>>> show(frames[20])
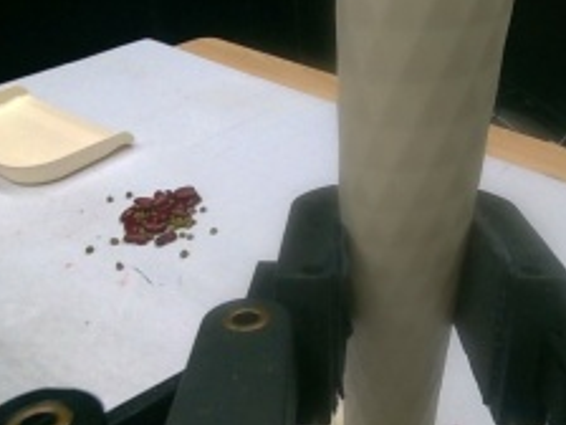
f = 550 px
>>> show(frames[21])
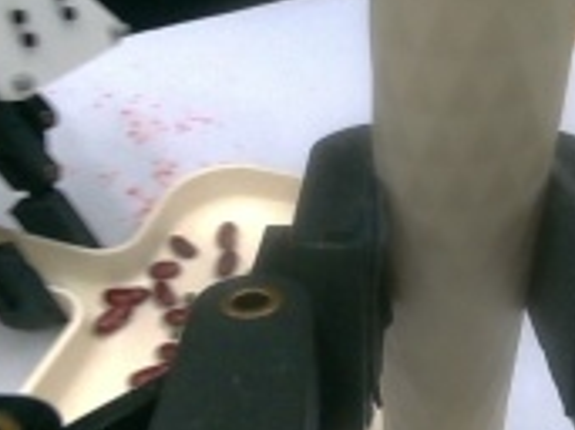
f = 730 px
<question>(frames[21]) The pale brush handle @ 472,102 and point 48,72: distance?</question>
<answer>17.8 centimetres.</answer>
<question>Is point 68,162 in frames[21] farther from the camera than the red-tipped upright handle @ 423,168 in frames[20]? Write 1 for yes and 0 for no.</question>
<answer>1</answer>
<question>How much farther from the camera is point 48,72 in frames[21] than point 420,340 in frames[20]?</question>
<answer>12.8 centimetres.</answer>
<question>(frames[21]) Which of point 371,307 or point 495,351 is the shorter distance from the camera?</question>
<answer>Point 371,307.</answer>
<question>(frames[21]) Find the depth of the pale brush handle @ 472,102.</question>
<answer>7.8 centimetres.</answer>
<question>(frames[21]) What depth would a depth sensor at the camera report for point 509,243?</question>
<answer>9.2 centimetres.</answer>
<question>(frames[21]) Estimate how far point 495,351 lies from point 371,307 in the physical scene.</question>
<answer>3.6 centimetres.</answer>
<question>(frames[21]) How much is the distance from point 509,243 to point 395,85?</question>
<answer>2.6 centimetres.</answer>
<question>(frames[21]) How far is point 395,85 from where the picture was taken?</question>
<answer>8.2 centimetres.</answer>
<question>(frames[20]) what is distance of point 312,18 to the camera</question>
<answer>157.4 centimetres.</answer>
